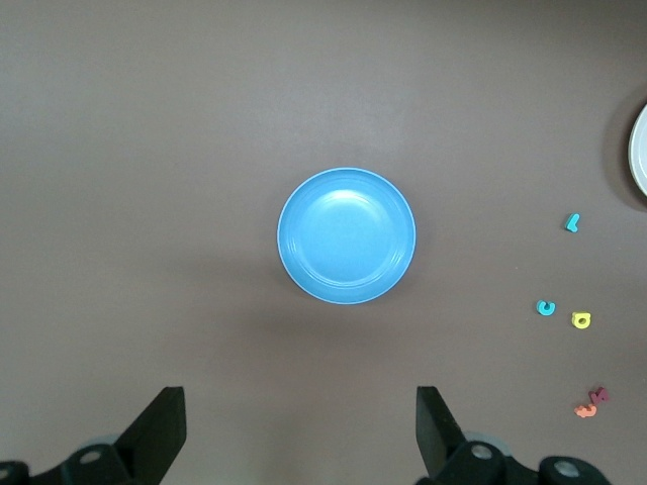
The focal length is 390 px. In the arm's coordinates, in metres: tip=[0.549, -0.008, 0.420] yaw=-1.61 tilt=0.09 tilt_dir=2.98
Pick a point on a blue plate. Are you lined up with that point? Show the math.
Blue plate: at (347, 226)
Where the gripper would land: (322, 237)
Offset right in the picture: about 0.035 m
Offset up in the picture: about 0.014 m
Picture right, in the arm's axes = (cos(yaw), sin(yaw)) = (cos(-1.61), sin(-1.61)) = (-0.039, -0.999)
Picture up, in the arm's axes = (-sin(yaw), cos(yaw)) = (0.999, -0.039)
Move = offset right * picture right + offset up * picture up = 0.035 * (-0.039, -0.999) + 0.014 * (0.999, -0.039) = (0.013, -0.036) m
Goal = tip + move = (0.549, -0.008) + (0.013, -0.036) = (0.562, -0.044) m
Length of the move = sqrt(0.013^2 + (-0.036)^2) = 0.038 m
Lined up (within 0.02 m)? 0.038 >= 0.02, so no
